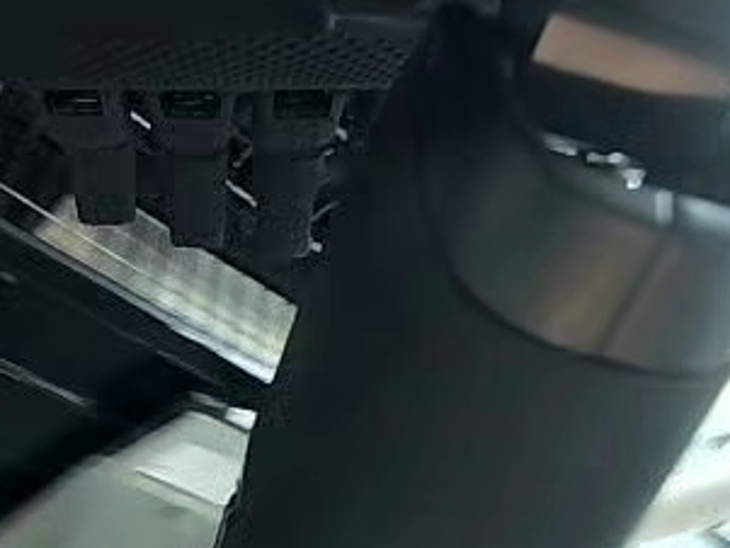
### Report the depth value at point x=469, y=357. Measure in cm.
I'd say 7.0 cm.

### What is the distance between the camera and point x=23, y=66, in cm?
Its depth is about 7.5 cm.

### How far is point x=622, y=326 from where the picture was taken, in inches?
I'd say 2.6 in.

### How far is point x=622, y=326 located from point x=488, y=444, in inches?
Best guess: 0.7 in.

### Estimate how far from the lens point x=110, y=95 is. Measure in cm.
I'd say 11.6 cm.

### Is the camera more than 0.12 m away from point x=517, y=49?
No.

